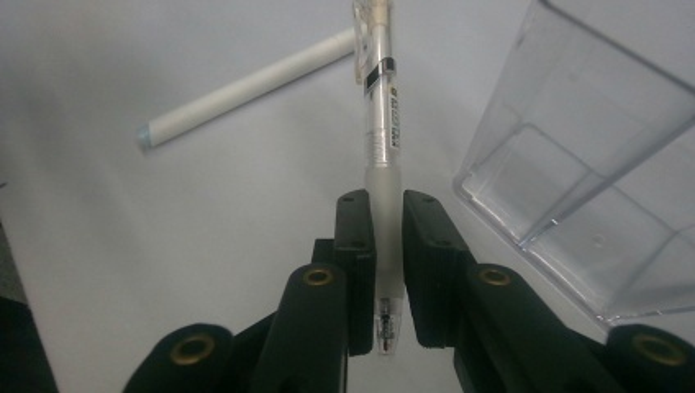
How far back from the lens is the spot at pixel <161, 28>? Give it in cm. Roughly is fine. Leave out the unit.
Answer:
23
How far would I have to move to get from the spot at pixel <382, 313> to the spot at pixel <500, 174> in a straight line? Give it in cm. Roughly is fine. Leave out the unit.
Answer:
12
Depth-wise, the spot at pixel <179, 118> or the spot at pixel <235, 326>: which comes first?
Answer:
spot at pixel <235, 326>
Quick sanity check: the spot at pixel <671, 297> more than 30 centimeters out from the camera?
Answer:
No
